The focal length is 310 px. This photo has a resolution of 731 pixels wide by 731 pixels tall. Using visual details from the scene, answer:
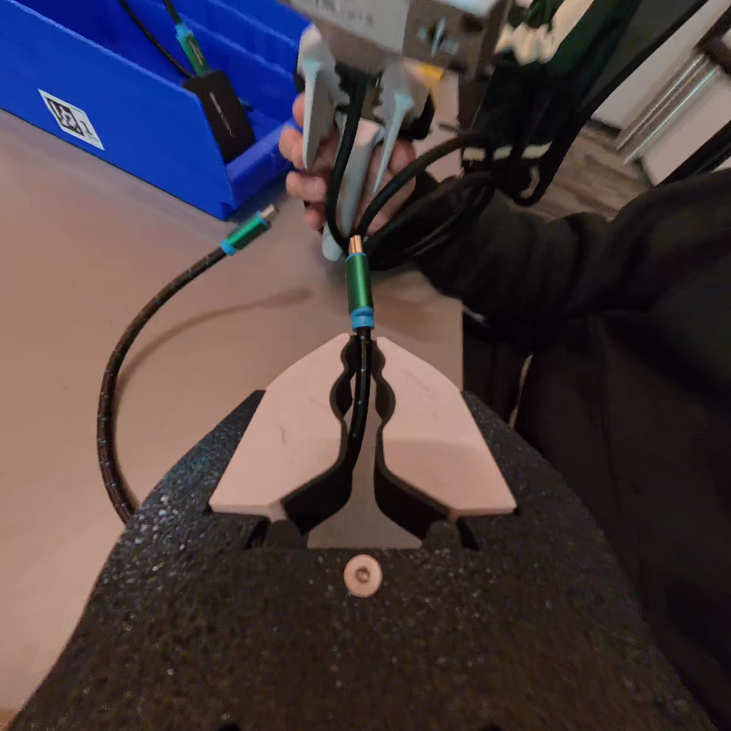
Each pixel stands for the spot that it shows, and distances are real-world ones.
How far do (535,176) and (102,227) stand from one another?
1.268 metres

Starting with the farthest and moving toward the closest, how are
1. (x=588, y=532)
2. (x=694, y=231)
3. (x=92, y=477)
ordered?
(x=694, y=231)
(x=92, y=477)
(x=588, y=532)

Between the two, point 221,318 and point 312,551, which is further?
point 221,318

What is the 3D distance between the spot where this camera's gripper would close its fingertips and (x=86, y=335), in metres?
0.204

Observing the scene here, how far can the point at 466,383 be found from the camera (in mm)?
343

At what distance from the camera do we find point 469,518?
0.061 m

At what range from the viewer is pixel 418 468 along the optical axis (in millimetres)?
71

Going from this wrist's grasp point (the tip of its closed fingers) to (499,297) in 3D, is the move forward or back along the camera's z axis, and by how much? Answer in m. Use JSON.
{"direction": "forward", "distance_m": 0.186}

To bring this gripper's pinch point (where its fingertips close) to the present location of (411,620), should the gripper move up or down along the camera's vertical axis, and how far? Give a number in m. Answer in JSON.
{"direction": "down", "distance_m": 0.048}

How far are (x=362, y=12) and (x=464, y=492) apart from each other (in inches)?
5.71

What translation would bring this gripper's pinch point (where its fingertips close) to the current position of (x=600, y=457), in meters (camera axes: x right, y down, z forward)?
(0.181, 0.081, 0.092)

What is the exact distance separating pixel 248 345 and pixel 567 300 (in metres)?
0.326

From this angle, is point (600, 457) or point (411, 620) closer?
point (411, 620)

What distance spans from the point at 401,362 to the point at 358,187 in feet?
0.582

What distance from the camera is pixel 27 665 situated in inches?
5.50

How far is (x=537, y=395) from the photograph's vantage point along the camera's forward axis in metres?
0.310

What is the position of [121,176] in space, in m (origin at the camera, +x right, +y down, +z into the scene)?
(-0.223, -0.172, 0.280)

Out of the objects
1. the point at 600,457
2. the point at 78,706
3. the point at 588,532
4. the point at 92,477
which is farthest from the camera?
the point at 600,457

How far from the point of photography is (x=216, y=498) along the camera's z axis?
0.064 m

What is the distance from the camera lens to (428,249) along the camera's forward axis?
29.6 centimetres

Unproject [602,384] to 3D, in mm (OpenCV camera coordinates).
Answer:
(206, 16, 267)

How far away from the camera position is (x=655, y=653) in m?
0.044

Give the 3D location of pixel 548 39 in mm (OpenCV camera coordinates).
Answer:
(413, -737, 692)

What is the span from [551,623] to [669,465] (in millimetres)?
242

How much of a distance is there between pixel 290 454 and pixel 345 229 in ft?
0.706

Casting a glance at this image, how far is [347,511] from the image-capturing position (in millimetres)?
205

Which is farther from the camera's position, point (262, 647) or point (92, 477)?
point (92, 477)
